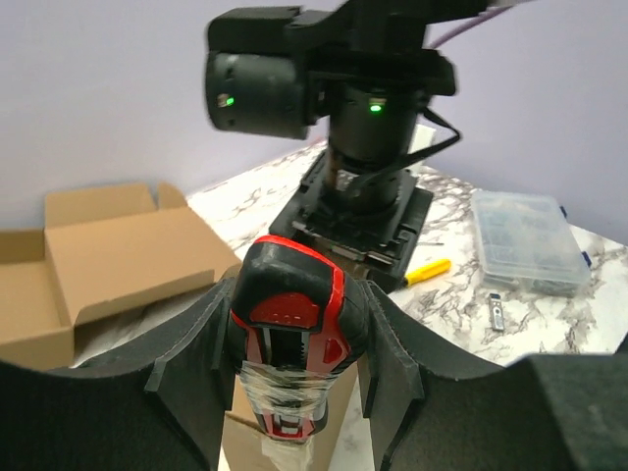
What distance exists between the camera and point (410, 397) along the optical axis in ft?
0.20

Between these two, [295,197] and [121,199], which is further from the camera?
[121,199]

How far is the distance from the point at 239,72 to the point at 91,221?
560mm

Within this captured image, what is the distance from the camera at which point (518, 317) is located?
1.661 ft

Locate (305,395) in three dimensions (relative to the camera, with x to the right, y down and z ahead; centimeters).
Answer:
(-0.4, 5.4, 13.4)

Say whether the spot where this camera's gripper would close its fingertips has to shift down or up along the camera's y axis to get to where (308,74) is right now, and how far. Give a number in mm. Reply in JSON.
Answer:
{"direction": "up", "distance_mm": 110}

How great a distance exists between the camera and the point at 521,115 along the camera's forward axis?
2.197 ft

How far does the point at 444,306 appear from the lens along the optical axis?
0.53m

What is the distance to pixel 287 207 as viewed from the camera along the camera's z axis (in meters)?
0.32

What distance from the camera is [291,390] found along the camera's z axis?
13.1 centimetres

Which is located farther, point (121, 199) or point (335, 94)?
point (121, 199)

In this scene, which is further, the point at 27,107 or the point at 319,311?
the point at 27,107

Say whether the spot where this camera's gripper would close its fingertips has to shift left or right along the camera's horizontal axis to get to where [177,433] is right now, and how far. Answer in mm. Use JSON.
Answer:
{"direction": "left", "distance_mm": 20}

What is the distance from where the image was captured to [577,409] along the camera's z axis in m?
0.03

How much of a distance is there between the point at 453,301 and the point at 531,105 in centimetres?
38.1

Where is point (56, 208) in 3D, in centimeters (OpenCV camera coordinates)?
(-42.9, -5.2, 62.5)

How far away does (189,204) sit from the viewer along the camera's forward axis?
2.496 feet

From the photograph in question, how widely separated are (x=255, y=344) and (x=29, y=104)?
641 mm

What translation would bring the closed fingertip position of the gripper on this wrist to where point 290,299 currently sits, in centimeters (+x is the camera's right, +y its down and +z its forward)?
(0.0, -0.3, -5.0)

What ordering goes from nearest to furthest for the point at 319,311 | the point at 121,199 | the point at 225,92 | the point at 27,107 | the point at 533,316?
the point at 319,311
the point at 225,92
the point at 533,316
the point at 27,107
the point at 121,199

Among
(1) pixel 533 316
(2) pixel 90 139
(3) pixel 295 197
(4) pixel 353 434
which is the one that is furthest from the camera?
(2) pixel 90 139

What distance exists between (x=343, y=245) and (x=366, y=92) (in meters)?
0.11

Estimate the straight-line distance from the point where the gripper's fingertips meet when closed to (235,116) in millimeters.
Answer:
127

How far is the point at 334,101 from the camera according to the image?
22.5 cm

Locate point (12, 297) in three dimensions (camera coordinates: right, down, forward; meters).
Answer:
(-0.437, 0.082, 0.544)

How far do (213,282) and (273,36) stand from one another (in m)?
0.41

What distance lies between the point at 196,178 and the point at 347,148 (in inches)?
24.30
